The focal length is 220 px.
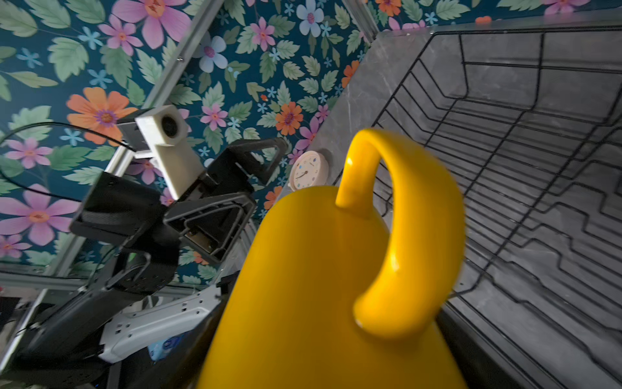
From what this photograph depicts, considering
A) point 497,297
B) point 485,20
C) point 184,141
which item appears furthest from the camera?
point 485,20

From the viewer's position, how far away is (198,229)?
0.660ft

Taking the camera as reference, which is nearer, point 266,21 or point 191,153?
point 191,153

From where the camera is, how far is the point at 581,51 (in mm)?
338

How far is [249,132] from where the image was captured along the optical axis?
2.207 ft

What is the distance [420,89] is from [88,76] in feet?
2.357

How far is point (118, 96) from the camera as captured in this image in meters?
0.488

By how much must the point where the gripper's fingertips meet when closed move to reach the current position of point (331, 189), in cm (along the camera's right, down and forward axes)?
(0.4, -4.9, 1.9)

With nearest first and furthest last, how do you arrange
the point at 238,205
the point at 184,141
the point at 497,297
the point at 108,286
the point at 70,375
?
the point at 238,205, the point at 184,141, the point at 108,286, the point at 497,297, the point at 70,375

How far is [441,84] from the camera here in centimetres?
48.2

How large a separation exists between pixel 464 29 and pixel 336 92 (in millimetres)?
394

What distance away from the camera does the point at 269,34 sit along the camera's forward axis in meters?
0.600

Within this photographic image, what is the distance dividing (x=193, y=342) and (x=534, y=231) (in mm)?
398

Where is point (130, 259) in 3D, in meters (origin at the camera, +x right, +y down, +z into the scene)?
(-0.250, 0.086, 0.278)

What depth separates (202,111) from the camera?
586mm

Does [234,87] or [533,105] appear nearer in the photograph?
[533,105]

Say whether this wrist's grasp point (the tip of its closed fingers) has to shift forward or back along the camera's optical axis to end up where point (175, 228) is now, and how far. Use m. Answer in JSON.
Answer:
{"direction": "forward", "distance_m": 0.097}

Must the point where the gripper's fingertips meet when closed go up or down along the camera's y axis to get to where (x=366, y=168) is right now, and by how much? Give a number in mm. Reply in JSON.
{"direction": "up", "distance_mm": 58}

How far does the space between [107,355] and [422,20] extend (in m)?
0.935

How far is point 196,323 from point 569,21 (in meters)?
0.640

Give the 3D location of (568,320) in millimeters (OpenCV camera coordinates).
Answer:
(281, 146, 253)

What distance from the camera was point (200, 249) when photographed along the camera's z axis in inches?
7.99

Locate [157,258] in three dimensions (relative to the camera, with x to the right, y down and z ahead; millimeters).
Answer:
(-212, 84, 274)

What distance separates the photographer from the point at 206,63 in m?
0.550

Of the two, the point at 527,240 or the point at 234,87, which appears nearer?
the point at 527,240

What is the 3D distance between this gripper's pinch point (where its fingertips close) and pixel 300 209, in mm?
43

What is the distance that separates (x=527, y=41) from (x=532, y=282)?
394 mm
